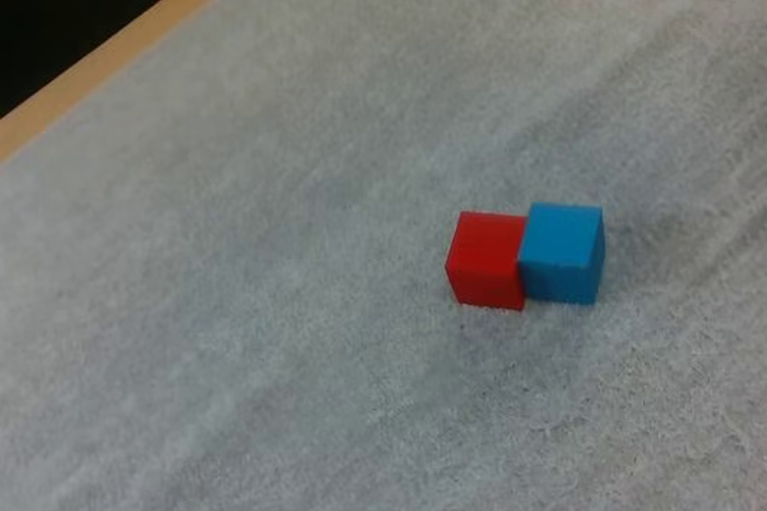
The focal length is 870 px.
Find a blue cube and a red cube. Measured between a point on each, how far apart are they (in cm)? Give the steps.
Blue cube: at (561, 254), depth: about 45.7 cm
Red cube: at (481, 267), depth: about 46.5 cm
Offset across the image: about 4.2 cm
Depth offset = 46.5 - 45.7 = 0.8 cm
Distance = sqrt(offset across the image^2 + depth offset^2) = sqrt(4.2^2 + 0.8^2) = 4.3 cm
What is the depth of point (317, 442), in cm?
48.3
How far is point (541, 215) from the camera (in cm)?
46.9
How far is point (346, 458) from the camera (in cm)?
47.6
